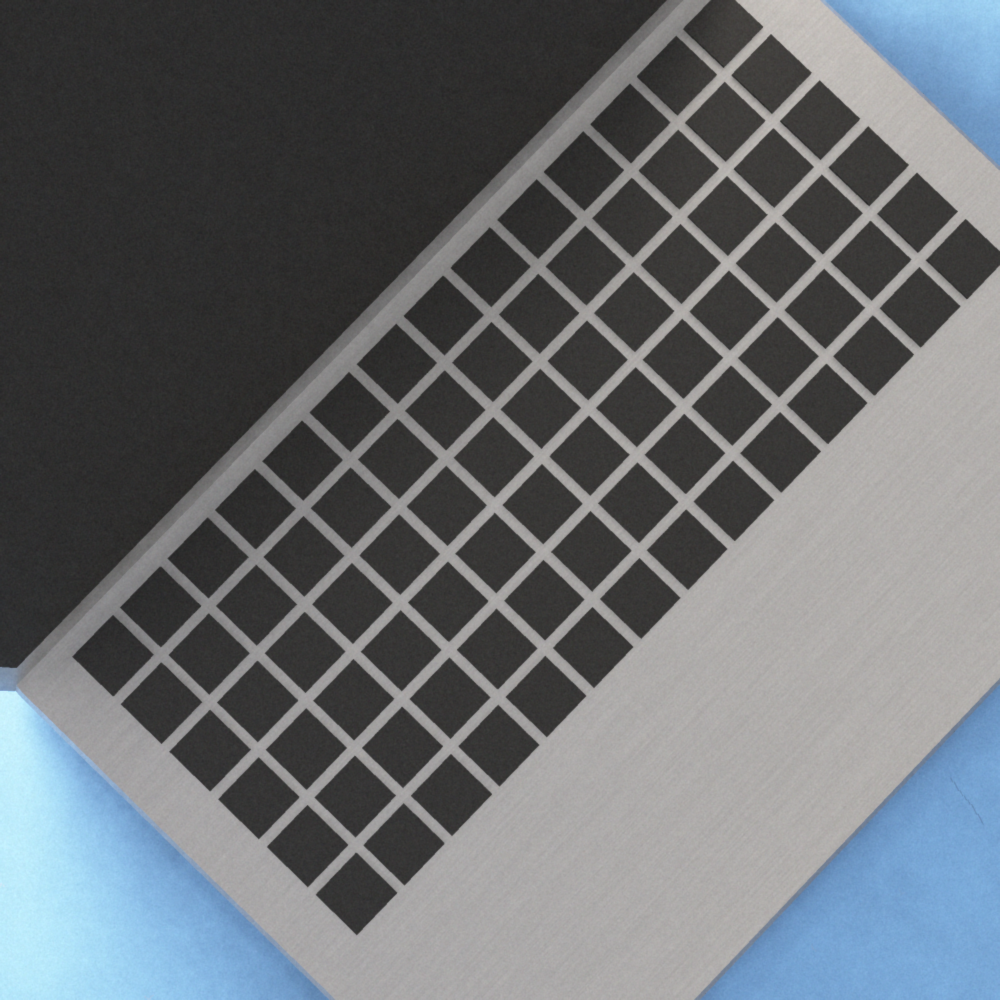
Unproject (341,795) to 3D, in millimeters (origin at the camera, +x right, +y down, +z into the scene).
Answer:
(-44, 82, 320)

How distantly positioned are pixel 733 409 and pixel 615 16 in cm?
11.0

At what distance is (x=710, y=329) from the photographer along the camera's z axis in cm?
32.3

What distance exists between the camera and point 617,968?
1.048 feet

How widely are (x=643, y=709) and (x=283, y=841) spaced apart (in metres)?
0.107

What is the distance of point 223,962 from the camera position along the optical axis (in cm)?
33.1

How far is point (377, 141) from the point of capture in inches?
10.26

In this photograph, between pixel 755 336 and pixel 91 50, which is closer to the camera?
pixel 91 50

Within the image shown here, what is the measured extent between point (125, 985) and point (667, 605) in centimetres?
19.1

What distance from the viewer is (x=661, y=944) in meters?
0.320

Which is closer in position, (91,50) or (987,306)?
(91,50)

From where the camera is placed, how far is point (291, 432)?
1.058 ft

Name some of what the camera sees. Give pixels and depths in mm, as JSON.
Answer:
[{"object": "laptop", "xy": [494, 462], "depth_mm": 322}]

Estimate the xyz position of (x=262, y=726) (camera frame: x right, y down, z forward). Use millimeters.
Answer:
(-66, 63, 320)

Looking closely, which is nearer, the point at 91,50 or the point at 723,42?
the point at 91,50

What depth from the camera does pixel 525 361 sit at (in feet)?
1.060

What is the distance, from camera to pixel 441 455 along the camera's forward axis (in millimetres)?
323
